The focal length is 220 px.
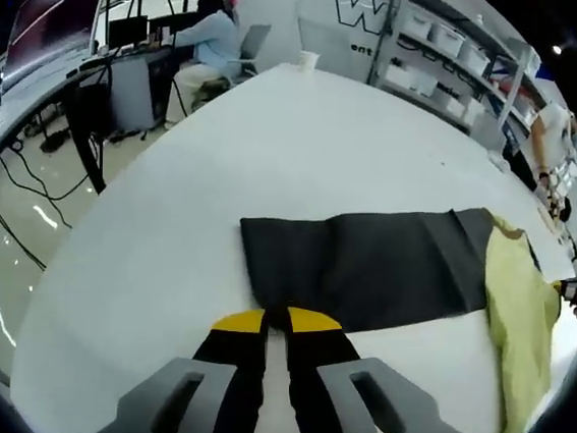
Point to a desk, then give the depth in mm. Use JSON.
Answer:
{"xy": [134, 61], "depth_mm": 1037}

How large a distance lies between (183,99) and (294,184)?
175.6 cm

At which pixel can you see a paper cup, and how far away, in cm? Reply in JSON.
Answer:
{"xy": [307, 60], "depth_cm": 61.2}

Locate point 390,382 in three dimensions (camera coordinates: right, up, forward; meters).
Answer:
(0.031, -0.050, 0.046)

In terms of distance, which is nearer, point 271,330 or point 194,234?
point 271,330

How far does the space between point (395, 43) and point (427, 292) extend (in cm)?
264.8

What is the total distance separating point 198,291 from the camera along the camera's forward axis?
0.136m

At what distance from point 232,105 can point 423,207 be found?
0.356 m

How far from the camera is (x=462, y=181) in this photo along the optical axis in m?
0.346

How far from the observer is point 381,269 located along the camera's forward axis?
0.173 meters

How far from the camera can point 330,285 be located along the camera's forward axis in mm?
154

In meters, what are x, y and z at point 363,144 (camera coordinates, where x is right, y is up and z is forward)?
(0.125, 0.118, 0.328)

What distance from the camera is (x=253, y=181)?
218mm

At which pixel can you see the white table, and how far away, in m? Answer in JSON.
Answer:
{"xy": [287, 141], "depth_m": 0.286}

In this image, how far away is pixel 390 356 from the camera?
0.407 ft

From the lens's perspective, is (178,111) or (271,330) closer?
(271,330)

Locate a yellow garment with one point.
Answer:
(516, 324)

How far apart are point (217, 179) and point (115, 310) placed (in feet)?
0.515

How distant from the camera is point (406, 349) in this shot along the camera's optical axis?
128 millimetres

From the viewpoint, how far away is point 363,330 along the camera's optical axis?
13.6 centimetres

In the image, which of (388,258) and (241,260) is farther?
(388,258)

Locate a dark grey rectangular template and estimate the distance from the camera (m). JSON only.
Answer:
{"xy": [379, 268], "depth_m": 0.173}
